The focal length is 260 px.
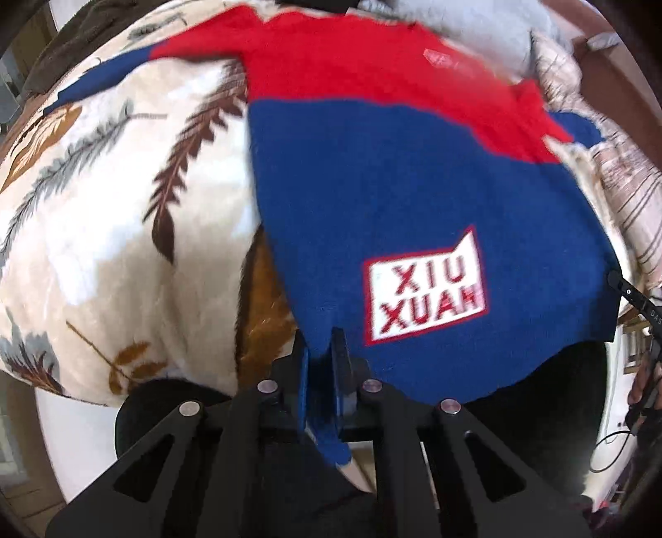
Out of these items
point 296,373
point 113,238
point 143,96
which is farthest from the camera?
point 143,96

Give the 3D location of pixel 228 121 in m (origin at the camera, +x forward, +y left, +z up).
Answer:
(0.151, 0.064, 0.106)

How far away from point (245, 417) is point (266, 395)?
11 mm

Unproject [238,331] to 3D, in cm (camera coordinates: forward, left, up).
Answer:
(12.3, 4.1, -3.1)

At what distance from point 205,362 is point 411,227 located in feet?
0.438

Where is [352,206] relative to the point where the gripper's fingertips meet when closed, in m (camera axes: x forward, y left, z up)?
(0.001, -0.018, 0.069)

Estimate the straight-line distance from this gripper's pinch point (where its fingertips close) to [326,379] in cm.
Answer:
2.7

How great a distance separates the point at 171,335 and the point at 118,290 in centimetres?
4.1

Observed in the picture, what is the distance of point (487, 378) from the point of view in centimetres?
11.9

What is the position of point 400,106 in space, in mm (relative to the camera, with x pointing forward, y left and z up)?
(166, -66, 133)

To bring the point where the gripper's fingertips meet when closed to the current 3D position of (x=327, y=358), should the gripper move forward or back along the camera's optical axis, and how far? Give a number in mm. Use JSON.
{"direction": "back", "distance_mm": 21}

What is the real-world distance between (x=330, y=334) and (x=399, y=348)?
0.120 ft

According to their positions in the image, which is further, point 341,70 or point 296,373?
point 341,70

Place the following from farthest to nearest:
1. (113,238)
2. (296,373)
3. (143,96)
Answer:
(143,96)
(113,238)
(296,373)

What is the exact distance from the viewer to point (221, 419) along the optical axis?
0.213ft

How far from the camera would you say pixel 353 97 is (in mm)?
161

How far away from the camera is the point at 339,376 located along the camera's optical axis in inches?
3.29

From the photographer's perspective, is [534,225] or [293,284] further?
[534,225]

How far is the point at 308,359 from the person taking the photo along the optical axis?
0.319 ft

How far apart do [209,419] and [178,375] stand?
7.1 cm

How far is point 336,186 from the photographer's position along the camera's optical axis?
134 mm

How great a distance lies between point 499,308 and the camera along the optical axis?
0.420 ft

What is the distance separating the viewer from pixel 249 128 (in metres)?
0.145

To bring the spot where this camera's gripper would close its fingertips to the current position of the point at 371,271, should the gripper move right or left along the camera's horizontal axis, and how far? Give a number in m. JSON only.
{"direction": "right", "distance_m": 0.026}

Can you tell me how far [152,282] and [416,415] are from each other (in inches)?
5.29

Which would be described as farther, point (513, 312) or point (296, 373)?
point (513, 312)

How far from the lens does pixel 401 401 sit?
2.68 inches
